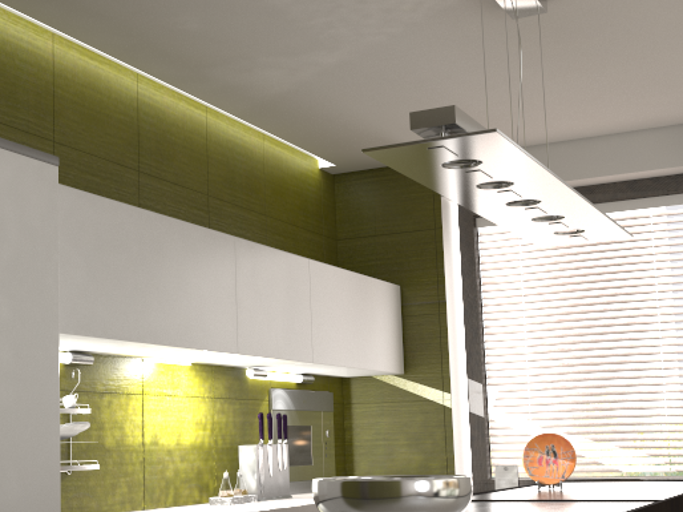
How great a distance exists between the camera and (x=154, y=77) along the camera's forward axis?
4.34 metres

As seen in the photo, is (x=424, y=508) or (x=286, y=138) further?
(x=286, y=138)

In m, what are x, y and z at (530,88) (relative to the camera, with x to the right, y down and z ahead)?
(0.74, -0.66, 4.75)

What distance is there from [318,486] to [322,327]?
266cm

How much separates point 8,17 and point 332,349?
6.61ft

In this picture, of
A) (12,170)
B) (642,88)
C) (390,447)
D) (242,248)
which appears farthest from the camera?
(390,447)

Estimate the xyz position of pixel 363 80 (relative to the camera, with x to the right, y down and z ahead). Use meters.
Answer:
(0.08, -0.66, 4.52)

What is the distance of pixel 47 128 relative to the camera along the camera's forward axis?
3.85 m

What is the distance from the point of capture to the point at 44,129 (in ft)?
12.6

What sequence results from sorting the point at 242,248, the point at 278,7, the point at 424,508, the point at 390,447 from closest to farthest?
the point at 424,508, the point at 278,7, the point at 242,248, the point at 390,447

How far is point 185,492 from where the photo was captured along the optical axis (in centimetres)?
442

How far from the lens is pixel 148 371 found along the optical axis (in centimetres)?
426

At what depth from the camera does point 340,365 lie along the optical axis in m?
5.06

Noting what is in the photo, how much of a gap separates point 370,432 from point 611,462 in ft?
3.71

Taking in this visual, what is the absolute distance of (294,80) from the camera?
4475 mm

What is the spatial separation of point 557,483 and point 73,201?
1.92 meters

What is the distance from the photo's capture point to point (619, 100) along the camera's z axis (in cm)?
498

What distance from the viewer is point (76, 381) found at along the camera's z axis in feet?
12.6

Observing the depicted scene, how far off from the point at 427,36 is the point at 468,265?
2.01m

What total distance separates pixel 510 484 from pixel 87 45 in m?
2.83

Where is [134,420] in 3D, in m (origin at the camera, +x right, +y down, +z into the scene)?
(-0.74, 0.59, 4.15)

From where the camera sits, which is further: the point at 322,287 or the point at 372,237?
the point at 372,237
